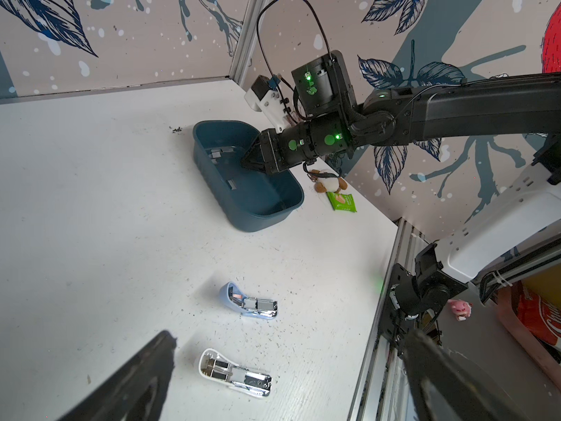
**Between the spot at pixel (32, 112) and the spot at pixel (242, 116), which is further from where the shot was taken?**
the spot at pixel (242, 116)

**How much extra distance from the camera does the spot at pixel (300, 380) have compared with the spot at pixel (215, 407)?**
5.5 centimetres

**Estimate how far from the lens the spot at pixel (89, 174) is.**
39.0 centimetres

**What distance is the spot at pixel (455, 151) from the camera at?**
58.8 centimetres

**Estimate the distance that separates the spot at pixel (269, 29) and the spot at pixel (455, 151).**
62.6 centimetres

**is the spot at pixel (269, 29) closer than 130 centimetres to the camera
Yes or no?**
yes

